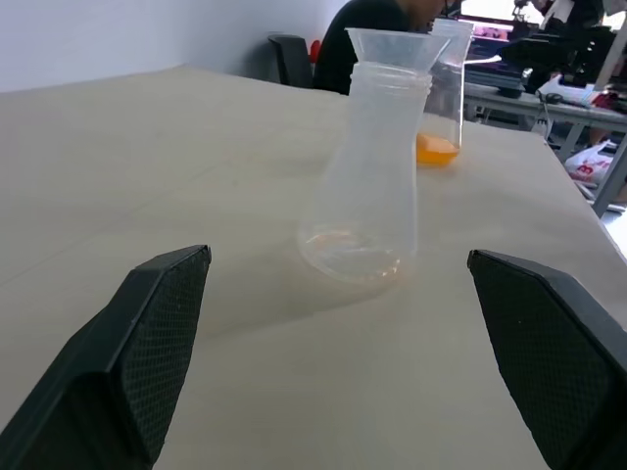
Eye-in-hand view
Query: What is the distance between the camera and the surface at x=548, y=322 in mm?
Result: 70 mm
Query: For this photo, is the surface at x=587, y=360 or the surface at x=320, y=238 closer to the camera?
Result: the surface at x=587, y=360
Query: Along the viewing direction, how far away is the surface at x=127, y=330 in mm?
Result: 62 mm
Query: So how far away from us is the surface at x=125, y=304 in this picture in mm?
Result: 66 mm
